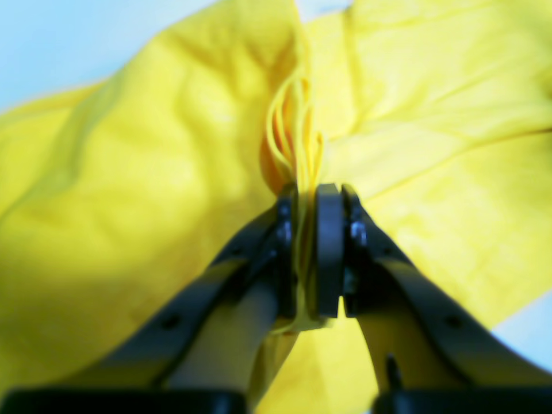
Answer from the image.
What's the camera's distance to the spot at (319,121) (centimetres)? Digits only.
=> 19
How much larger is the depth of the spot at (136,45) than that of the spot at (231,279) (centimetres)? Digits only.
=> 12
Which has the larger distance to the camera, the spot at (364,34) or the T-shirt @ (112,172)?
=> spot at (364,34)
Determine whether the spot at (124,102) is positioned at a distance of less than 30 cm from the camera.
=> yes
I want to know how far the spot at (229,126) is from the camera. (Unit: centimetres) Digits only.
=> 17
How much distance separates the camera from the spot at (422,81) (centimetres)? Digits only.
=> 21
How distant is the T-shirt @ (112,172) from the spot at (422,81) (centimetres)? Digits only.
=> 20
